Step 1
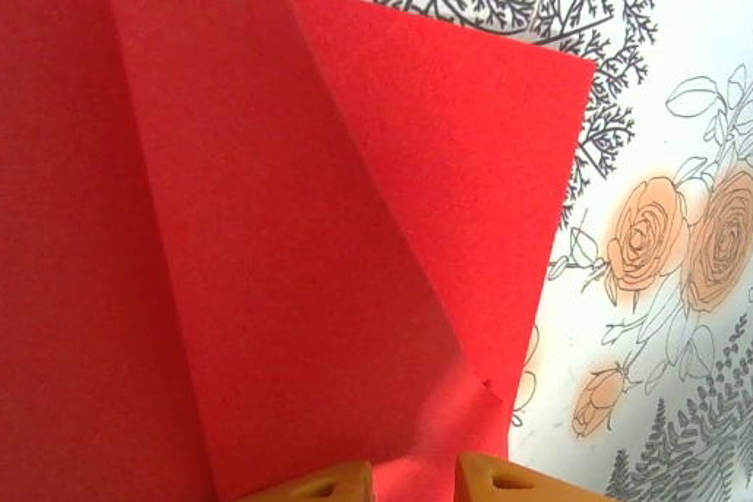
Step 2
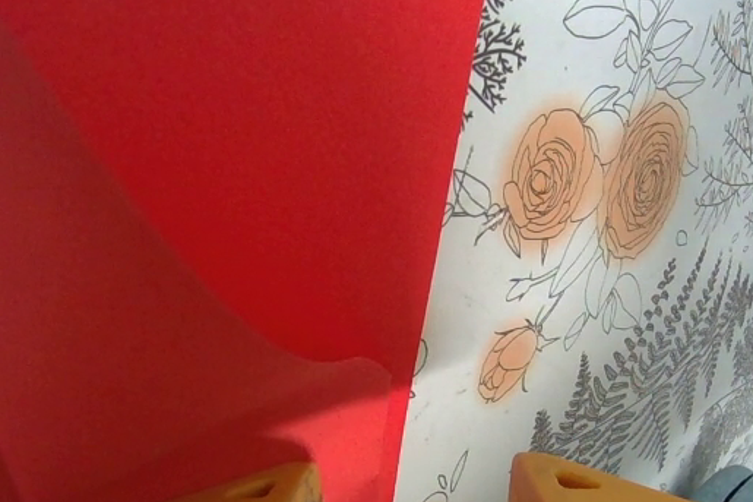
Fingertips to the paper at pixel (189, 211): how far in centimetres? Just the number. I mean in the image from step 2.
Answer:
5.6
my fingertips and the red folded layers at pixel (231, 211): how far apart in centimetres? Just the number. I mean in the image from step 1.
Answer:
5.5
